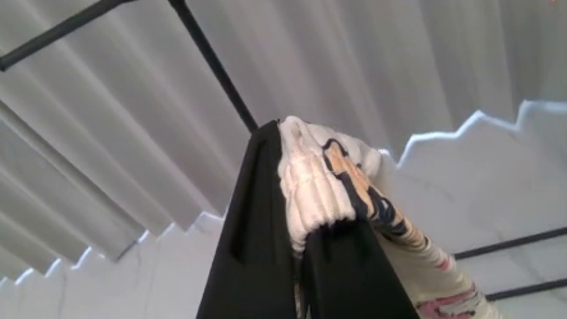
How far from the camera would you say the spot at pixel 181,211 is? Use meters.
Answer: 1.79
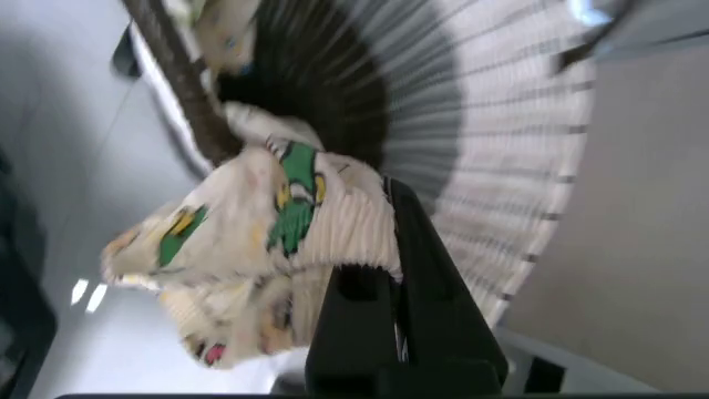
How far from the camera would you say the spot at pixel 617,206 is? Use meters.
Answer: 0.82
